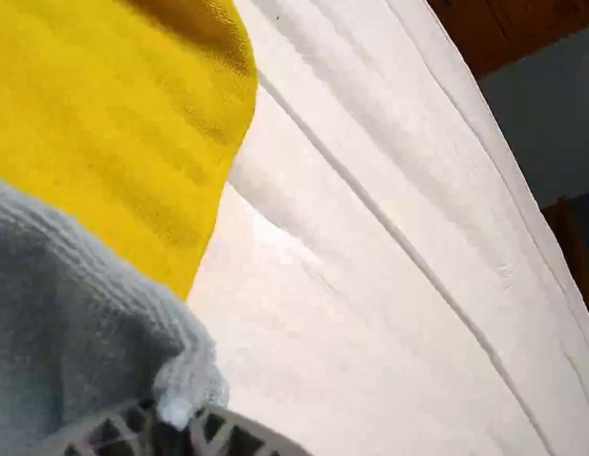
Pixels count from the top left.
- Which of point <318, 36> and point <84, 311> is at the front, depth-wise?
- Point <84, 311>, by the look of it.
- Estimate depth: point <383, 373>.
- It's roughly 331 mm from the lens.
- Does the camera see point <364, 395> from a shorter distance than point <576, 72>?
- Yes
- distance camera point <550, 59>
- Roughly 2125 mm from the viewpoint.
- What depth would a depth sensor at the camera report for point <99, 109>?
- It's 207 mm away.
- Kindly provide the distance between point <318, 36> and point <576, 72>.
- I get 2116 mm.
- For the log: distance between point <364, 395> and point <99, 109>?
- My estimate is 217 mm.
